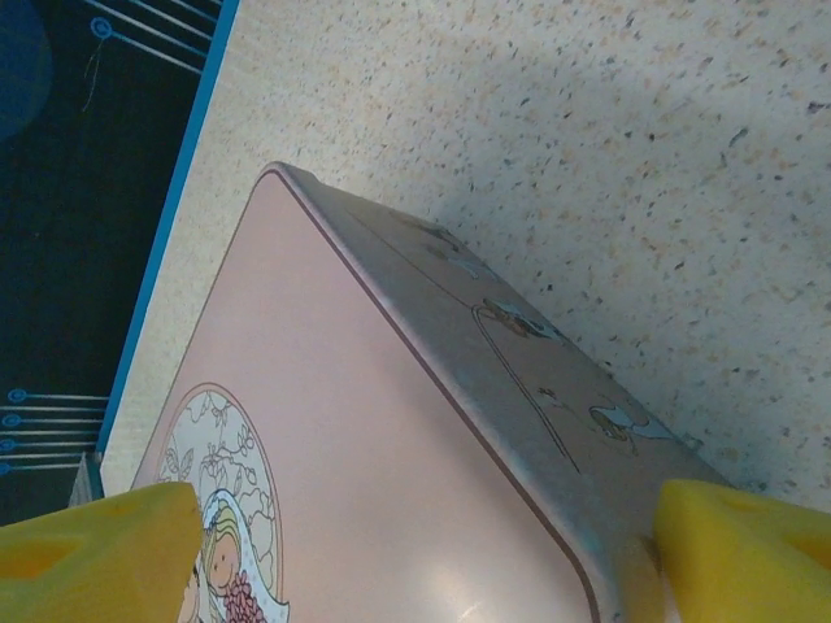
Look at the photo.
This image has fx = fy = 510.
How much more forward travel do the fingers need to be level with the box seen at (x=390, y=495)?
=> Roughly 1.6 cm
